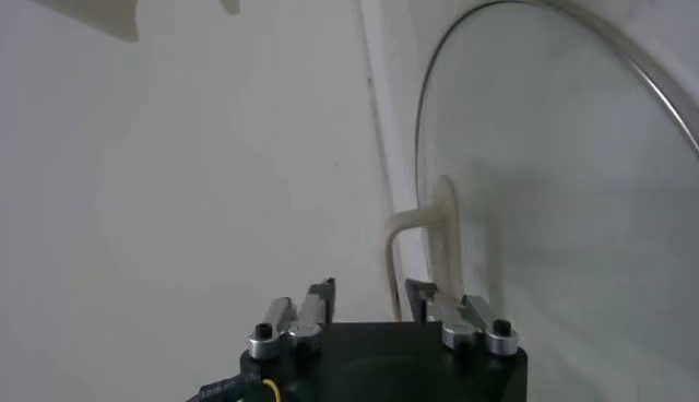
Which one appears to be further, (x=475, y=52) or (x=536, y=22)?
(x=475, y=52)

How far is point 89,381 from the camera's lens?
526 millimetres

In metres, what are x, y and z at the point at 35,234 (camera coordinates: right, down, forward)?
(-0.436, 0.041, 0.488)

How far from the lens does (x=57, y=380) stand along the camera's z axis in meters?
0.521

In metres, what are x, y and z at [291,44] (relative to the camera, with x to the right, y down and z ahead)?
(-0.084, -0.218, 0.487)

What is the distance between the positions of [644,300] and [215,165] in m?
0.487

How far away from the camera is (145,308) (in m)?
0.519

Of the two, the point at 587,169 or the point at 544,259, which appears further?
the point at 544,259

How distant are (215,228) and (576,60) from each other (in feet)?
1.582

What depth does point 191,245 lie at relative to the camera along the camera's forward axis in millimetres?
512

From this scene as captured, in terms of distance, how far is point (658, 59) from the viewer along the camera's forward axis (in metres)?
0.097

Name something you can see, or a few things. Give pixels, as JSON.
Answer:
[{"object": "cream handle", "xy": [431, 236]}]

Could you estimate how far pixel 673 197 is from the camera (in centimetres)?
10.0

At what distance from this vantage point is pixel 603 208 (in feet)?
0.413

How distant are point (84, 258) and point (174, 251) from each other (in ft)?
0.403

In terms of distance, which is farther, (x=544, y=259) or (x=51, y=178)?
(x=51, y=178)

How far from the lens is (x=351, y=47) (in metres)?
0.495

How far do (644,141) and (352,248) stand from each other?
0.444 m
